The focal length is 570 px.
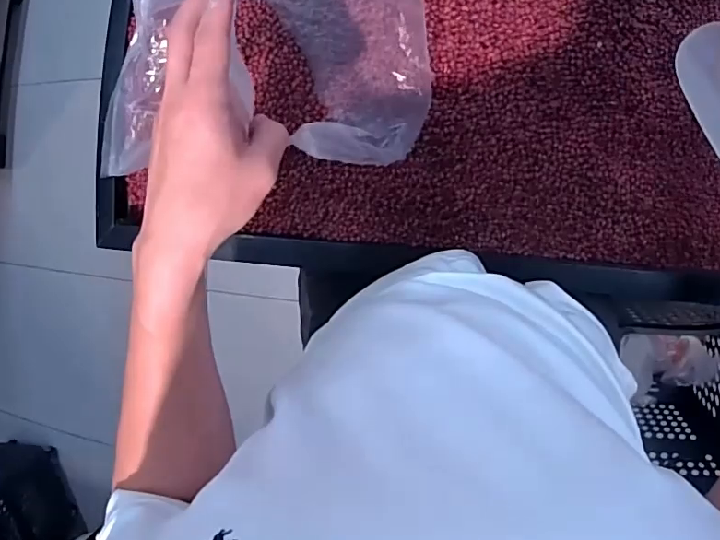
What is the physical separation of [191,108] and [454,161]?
0.286 meters

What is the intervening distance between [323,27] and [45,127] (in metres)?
1.795

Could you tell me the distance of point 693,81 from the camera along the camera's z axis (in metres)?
0.431

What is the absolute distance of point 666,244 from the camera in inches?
21.00

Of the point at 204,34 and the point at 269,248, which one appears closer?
the point at 204,34

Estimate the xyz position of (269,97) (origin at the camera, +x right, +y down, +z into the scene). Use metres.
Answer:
(-0.090, -0.163, 0.519)

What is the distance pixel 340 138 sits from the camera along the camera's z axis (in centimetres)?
47.1

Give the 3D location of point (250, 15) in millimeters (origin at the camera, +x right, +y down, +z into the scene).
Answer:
(-113, -243, 502)

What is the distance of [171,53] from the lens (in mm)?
305

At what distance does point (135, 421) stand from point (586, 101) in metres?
0.465

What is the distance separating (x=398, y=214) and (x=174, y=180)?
302 mm

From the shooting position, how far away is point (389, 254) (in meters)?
0.590

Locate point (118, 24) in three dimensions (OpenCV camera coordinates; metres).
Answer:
(-0.298, -0.287, 0.585)

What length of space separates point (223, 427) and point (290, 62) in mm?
328

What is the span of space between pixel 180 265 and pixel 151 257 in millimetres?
21

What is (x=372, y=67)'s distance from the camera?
1.567ft

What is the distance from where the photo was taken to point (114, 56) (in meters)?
0.589

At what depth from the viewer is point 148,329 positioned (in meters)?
0.332

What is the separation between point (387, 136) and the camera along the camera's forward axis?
1.594 ft
